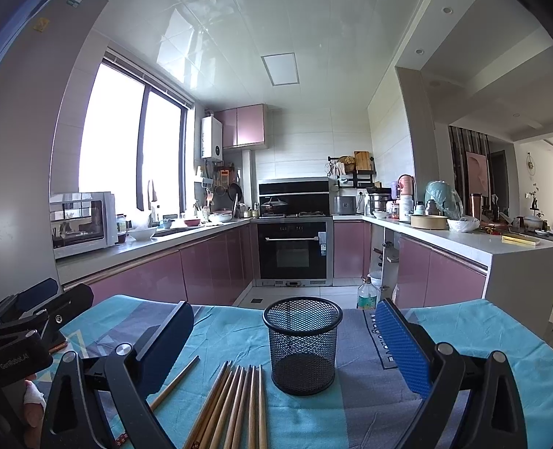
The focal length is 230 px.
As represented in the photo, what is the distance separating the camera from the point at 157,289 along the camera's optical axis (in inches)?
35.20

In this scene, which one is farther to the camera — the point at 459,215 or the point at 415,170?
the point at 415,170

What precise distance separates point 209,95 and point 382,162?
2.142 meters

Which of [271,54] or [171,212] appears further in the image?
[171,212]

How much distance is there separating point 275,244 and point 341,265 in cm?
75.1

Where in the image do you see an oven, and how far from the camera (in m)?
(292, 251), 2.409 m

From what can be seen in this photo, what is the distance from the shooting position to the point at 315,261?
238.4cm

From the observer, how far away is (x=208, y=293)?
4.633 feet

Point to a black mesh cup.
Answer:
[303, 349]

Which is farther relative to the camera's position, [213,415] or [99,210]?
[99,210]

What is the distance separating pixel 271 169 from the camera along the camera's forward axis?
9.597 feet

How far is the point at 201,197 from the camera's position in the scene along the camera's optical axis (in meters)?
2.418

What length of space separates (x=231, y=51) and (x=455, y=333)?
2.140 m

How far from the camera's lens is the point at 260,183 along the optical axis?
2.845 meters

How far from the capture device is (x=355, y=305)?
185.8cm

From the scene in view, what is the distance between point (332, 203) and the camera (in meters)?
2.769

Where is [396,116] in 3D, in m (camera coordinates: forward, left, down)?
(1.688, -1.091, -1.019)

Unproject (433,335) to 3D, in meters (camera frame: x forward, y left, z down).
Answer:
(0.266, -0.255, 0.175)

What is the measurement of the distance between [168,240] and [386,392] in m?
1.077
